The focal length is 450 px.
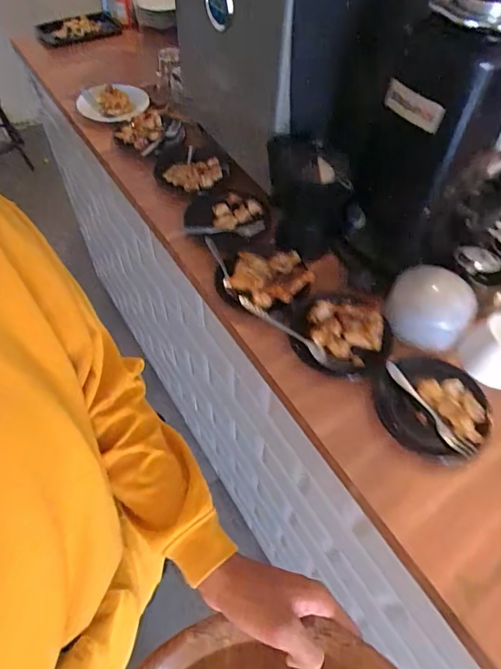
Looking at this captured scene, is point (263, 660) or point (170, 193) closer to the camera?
point (263, 660)

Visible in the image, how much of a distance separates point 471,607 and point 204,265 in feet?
1.783

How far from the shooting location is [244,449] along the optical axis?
0.964 m

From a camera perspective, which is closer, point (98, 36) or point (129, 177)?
point (129, 177)

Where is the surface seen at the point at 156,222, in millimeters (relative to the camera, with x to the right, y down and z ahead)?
(-160, -190, 755)

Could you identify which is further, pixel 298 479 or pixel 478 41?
pixel 298 479

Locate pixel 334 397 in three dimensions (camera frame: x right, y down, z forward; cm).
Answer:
(10.8, 8.1, 57.0)

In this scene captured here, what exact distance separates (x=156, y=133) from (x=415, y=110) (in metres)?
0.553

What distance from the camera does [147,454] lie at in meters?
0.407

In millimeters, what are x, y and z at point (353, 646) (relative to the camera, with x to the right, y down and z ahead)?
(80, 243, 348)

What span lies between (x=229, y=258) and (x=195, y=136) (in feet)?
1.203

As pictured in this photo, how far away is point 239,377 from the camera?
757 mm

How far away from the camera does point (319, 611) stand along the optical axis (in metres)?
0.357

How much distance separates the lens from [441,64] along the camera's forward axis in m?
0.535

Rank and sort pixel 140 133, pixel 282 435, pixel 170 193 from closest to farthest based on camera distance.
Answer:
pixel 282 435
pixel 170 193
pixel 140 133

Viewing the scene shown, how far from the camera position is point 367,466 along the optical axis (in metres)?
0.519

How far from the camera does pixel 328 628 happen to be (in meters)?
0.354

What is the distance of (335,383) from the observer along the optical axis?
1.904ft

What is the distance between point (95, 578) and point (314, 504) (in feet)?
1.315

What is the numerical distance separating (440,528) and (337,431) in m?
0.147

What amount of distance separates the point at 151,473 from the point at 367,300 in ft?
1.279

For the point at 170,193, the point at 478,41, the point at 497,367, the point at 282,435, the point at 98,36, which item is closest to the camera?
the point at 478,41

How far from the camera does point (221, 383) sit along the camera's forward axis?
89.8cm
